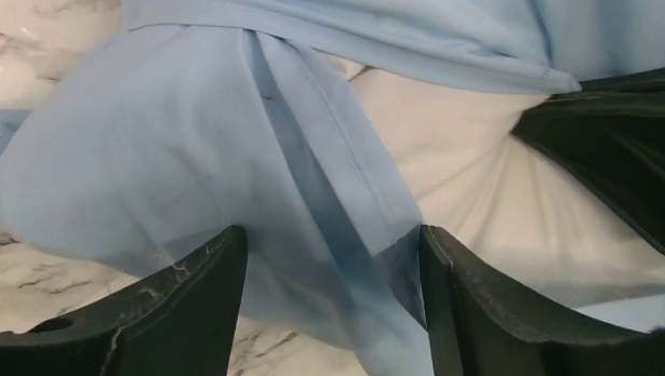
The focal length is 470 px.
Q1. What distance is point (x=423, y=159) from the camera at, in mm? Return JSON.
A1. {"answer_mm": 152}

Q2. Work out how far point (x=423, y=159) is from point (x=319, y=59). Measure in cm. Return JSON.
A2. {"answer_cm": 4.6}

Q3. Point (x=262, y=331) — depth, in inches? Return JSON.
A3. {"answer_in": 11.7}

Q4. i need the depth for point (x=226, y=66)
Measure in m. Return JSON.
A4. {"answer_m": 0.131}

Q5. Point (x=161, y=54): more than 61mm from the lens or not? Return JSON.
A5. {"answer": true}

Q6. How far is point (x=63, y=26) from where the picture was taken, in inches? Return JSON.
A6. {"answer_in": 8.8}

